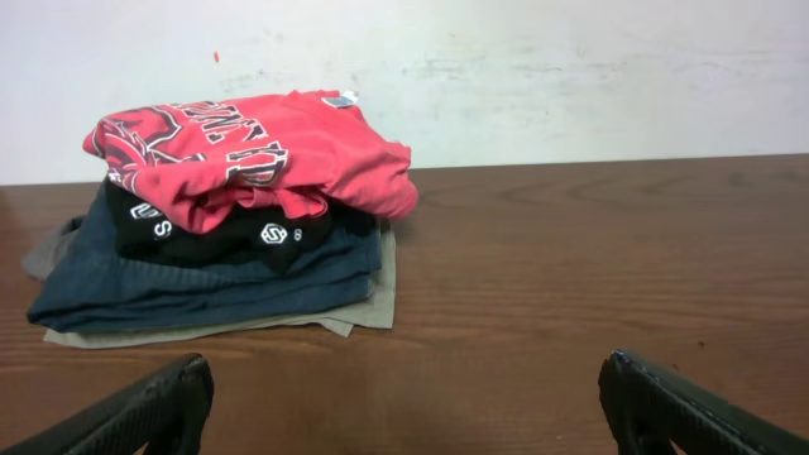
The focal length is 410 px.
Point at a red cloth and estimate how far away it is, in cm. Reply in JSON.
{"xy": [271, 149], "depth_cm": 31.0}
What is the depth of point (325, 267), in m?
0.333
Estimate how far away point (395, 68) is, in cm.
54.5
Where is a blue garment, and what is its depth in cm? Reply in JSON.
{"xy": [110, 292], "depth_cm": 28.4}
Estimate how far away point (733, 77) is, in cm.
57.4
